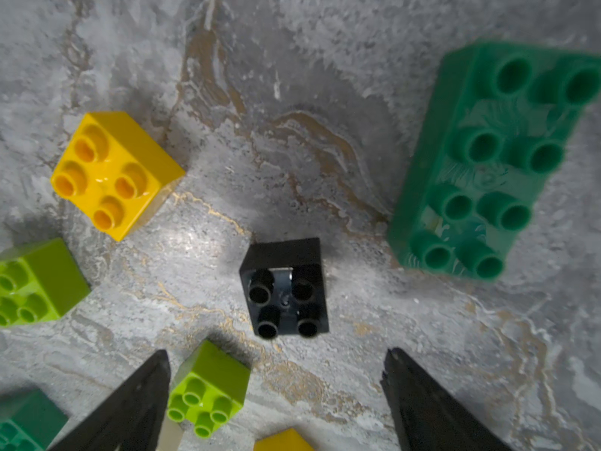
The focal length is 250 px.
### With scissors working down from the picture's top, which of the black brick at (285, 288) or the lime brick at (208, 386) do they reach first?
the black brick

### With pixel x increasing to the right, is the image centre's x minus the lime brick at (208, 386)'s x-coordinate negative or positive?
positive

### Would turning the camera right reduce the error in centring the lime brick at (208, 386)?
no

